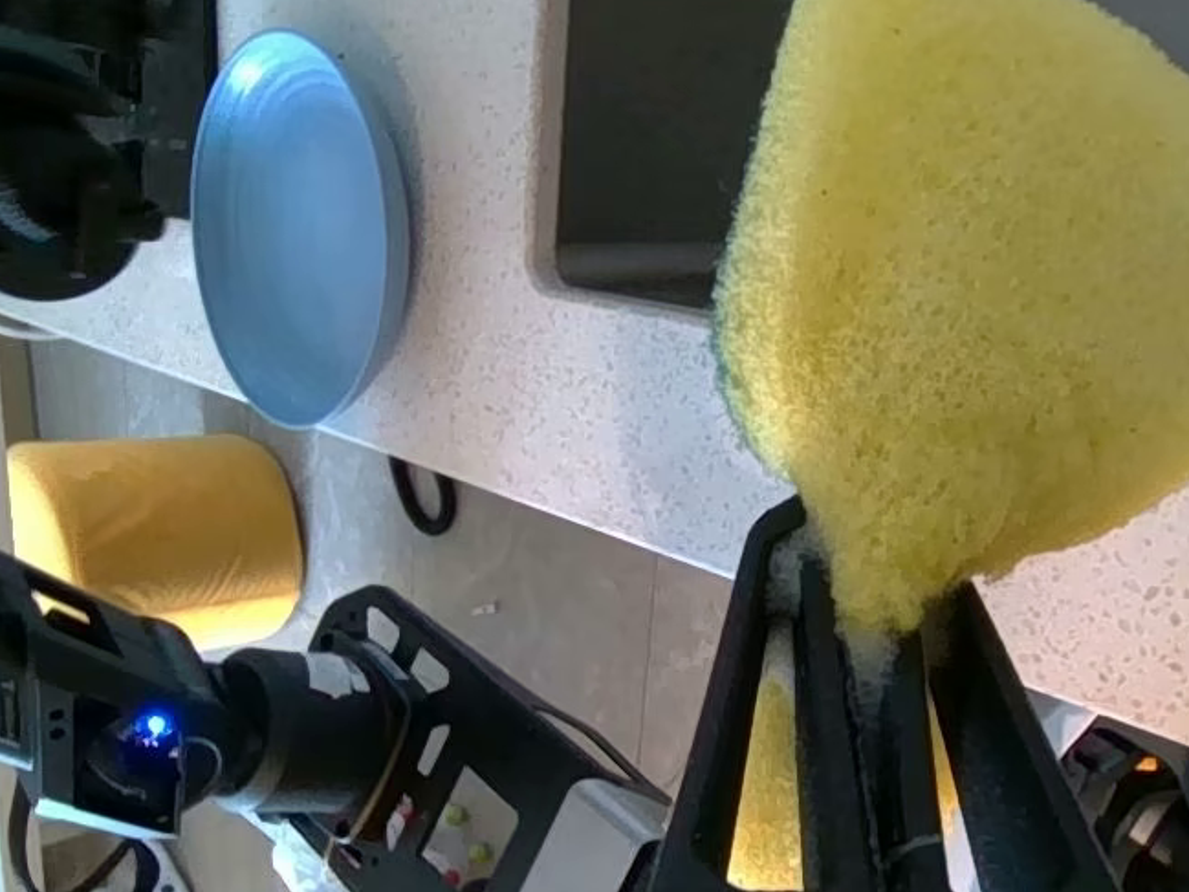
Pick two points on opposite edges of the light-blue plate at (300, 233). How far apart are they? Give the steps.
True size ≈ 19.4 cm
Endpoints: (281, 29), (318, 421)
Apparent size = √((318 − 281)² + (421 − 29)²) = 394 px
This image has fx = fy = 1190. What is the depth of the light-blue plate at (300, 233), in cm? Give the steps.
Depth = focal length × true size ÷ apparent size = 1190 × 19.4 ÷ 394 = 58.6 cm
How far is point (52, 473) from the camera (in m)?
2.11
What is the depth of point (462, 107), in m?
0.54
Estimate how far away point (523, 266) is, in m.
0.53
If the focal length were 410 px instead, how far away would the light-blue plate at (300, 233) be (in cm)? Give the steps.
Depth = focal length × true size ÷ apparent size = 410 × 19.4 ÷ 394 = 20.2 cm
